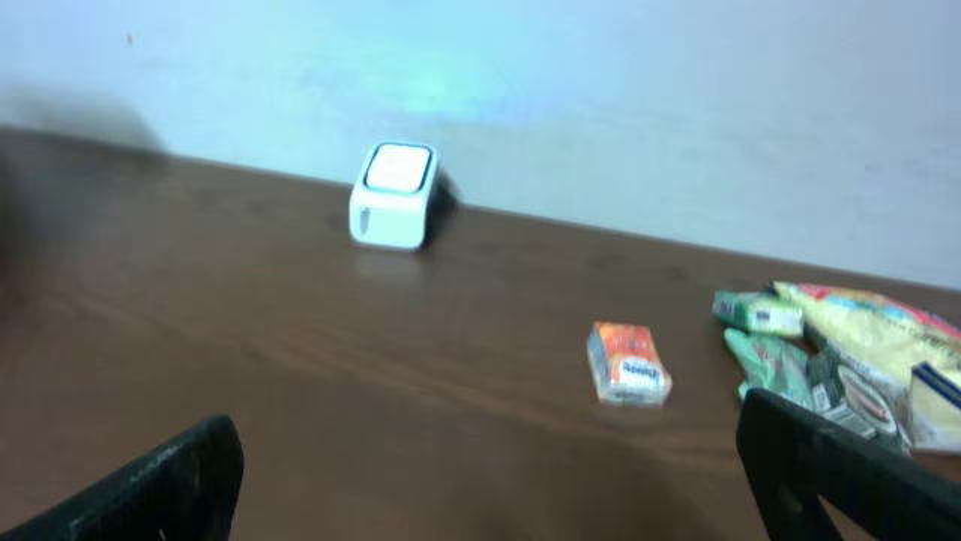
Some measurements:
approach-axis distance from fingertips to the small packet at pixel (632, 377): 247 millimetres
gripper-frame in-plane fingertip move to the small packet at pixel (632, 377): 124 millimetres right, 170 millimetres down
